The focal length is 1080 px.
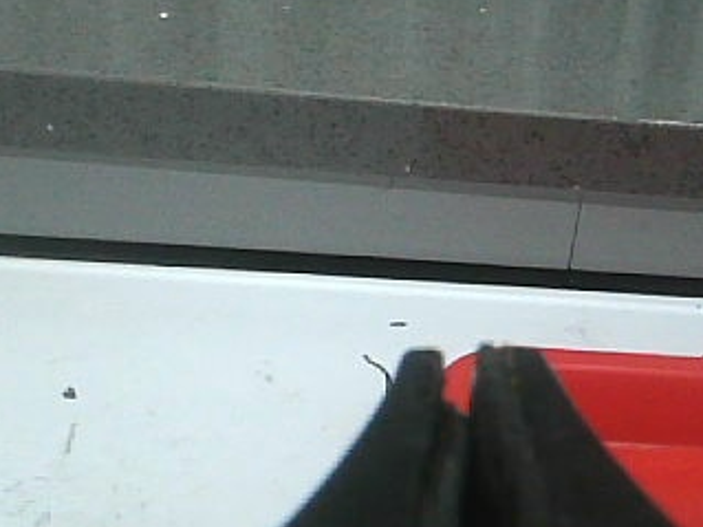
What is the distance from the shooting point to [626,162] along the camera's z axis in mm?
518

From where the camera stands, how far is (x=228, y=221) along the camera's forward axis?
21.83 inches

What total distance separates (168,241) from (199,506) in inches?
7.66

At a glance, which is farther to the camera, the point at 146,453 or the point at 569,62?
the point at 569,62

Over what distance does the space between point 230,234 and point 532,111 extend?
16.5cm

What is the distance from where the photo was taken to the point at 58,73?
51.6 cm

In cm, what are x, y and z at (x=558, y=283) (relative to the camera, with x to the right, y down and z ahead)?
(10.9, 1.1, 56.3)

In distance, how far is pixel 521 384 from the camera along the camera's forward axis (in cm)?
10.7

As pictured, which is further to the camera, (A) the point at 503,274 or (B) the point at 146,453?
(A) the point at 503,274

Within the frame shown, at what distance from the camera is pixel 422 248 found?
22.01 inches

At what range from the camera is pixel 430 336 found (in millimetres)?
507

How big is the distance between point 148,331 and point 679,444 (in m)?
0.236

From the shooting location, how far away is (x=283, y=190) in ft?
1.783

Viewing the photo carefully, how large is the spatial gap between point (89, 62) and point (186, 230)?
9.4 centimetres

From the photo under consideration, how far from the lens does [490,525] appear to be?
0.318 feet

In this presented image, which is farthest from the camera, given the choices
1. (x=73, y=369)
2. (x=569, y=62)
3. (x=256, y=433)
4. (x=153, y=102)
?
(x=569, y=62)

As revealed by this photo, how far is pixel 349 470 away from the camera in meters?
0.094

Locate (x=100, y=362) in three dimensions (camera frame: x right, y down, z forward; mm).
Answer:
(-104, 41, 477)

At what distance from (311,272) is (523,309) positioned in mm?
111

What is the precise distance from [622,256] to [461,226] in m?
0.087

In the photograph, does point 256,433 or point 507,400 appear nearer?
point 507,400

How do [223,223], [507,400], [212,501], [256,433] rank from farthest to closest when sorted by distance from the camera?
[223,223] → [256,433] → [212,501] → [507,400]

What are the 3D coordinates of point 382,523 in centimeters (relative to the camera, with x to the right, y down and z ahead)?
(0.2, 1.9, 8.3)
